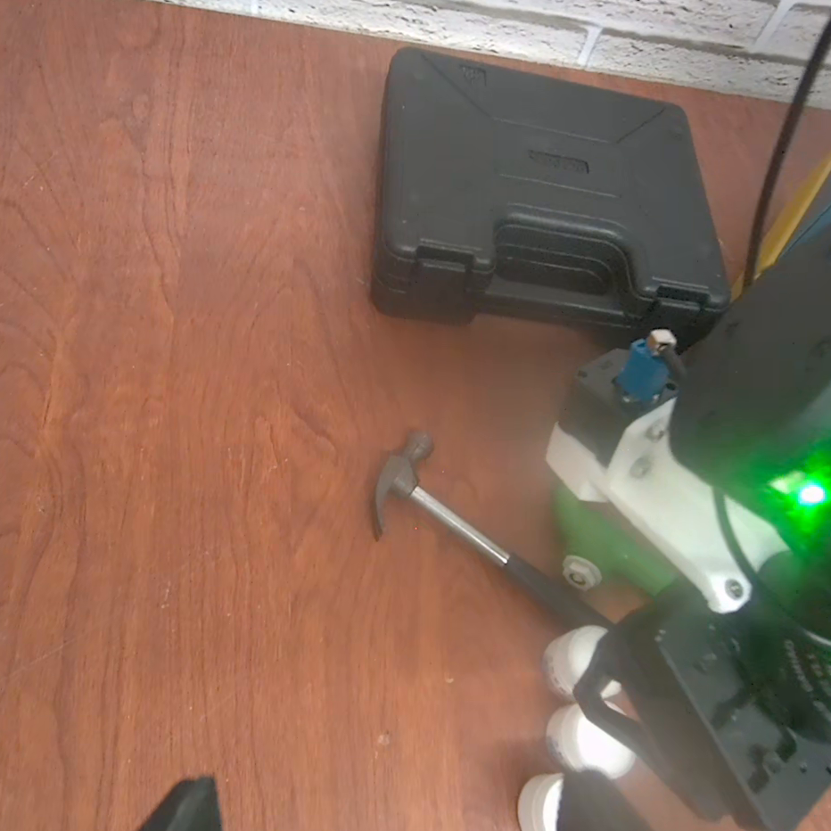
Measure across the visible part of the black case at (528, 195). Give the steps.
Actual span ≈ 22.0 cm
Opposite edges: (381, 180), (709, 214)
Span in pixels = √((709 - 381)² + (214 - 180)²) = 330 px
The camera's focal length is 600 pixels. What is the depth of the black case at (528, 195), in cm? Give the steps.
Depth = focal length × actual span / span in pixels = 600 × 22.0 / 330 = 40.0 cm
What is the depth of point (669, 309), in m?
0.383
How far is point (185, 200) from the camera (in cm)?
42.6
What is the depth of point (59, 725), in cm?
28.8
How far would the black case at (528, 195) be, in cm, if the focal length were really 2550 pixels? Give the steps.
Depth = focal length × actual span / span in pixels = 2550 × 22.0 / 330 = 170.0 cm
